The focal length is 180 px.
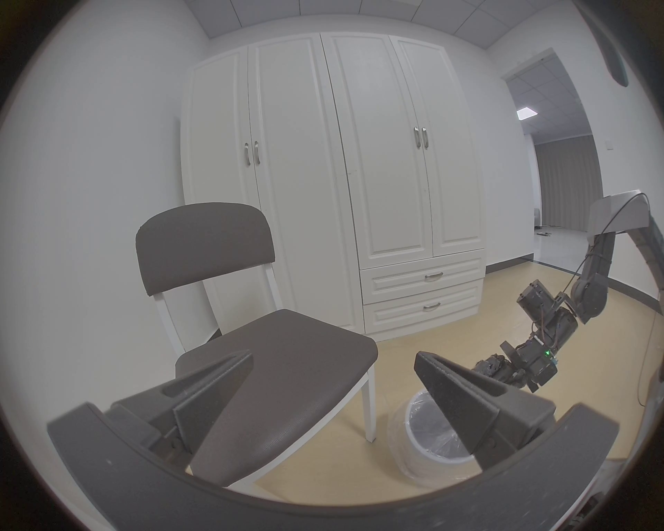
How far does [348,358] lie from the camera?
12.38 inches

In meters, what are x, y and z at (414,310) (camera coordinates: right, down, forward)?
(0.459, 0.242, 0.913)

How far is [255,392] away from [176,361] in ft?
0.872

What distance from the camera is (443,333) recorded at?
2.918 feet

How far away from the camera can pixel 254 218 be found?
0.518m

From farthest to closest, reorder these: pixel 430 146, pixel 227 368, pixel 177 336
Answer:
pixel 430 146 → pixel 177 336 → pixel 227 368

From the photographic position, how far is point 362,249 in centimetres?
81.7

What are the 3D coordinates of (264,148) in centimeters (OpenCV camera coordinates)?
(-29.4, -52.1, 68.0)

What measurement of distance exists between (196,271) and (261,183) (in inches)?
19.75

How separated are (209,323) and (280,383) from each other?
3.373 feet

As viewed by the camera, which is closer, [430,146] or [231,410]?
[231,410]

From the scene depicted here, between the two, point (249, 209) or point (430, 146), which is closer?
point (249, 209)

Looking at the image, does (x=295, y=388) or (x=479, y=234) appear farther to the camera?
(x=479, y=234)

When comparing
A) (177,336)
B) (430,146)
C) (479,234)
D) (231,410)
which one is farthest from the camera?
(479,234)

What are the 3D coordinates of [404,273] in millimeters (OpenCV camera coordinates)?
(367, 39, 853)

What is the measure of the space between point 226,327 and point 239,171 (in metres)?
0.791

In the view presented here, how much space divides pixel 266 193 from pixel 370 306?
73.0 centimetres

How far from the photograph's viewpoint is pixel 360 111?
0.660m

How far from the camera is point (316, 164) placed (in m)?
0.715

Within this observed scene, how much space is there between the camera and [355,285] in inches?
33.72

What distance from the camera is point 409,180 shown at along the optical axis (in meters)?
0.752

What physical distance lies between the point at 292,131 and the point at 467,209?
96.0cm

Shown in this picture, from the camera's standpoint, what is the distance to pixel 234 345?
0.386 meters
